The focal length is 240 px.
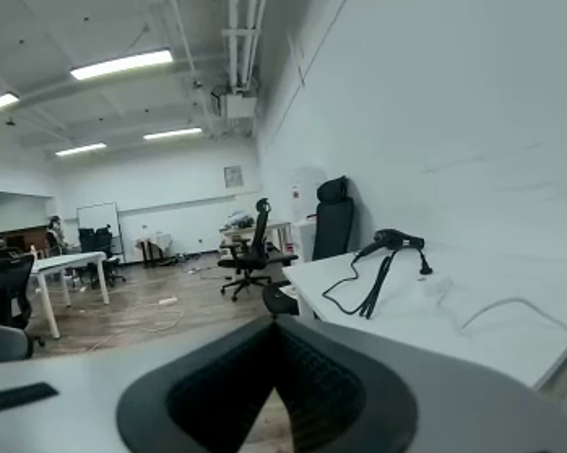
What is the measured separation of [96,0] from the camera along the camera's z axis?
1643 millimetres

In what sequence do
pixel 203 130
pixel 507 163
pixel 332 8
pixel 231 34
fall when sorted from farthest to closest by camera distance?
1. pixel 203 130
2. pixel 231 34
3. pixel 332 8
4. pixel 507 163

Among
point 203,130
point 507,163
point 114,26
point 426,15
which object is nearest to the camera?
point 507,163

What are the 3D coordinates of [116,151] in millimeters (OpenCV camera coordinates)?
(-4072, -1734, 5095)

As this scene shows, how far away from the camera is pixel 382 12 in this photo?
850 mm

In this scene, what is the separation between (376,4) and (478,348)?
1.39 meters

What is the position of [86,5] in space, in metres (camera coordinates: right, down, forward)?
(-2.251, -2.430, 1.650)

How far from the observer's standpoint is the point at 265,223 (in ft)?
9.99

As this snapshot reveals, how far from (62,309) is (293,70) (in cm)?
458.0

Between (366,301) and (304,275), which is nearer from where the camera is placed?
(366,301)

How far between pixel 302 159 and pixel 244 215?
1769 mm

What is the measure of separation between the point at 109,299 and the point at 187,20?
13.881 ft

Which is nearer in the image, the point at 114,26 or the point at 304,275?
the point at 304,275

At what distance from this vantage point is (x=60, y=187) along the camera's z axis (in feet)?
16.26

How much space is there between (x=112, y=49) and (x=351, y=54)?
3452 millimetres

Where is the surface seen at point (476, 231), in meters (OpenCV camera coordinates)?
(0.667, 0.031, 0.728)

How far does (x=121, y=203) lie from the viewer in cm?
523.8

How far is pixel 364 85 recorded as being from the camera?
46.36 inches

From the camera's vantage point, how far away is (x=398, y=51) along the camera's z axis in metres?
0.86

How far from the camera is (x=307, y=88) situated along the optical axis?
6.509 feet

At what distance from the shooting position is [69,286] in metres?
4.21

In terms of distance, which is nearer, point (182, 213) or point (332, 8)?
point (332, 8)

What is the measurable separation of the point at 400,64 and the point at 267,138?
3639 millimetres
